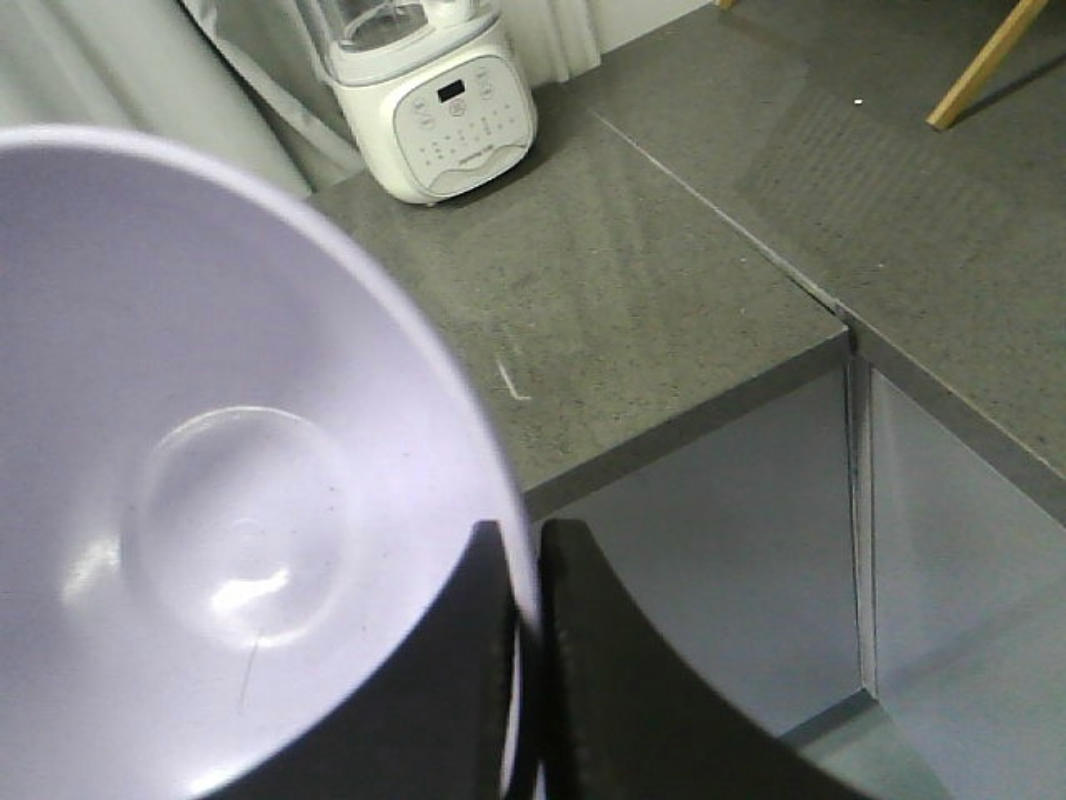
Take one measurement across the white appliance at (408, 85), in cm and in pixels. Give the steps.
Real size ≈ 19.3 cm
Endpoints: (343, 111), (510, 47)
Size in the image = √((510 - 343)² + (111 - 47)²) = 179 px
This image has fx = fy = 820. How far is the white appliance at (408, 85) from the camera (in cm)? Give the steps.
Depth = focal length · real size / size in the image = 820 · 19.3 / 179 = 88.4 cm
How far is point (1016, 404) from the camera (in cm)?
54.8
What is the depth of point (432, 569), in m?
0.156
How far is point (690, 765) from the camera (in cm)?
6.2
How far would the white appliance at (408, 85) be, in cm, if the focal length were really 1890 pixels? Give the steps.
Depth = focal length · real size / size in the image = 1890 · 19.3 / 179 = 203.8 cm
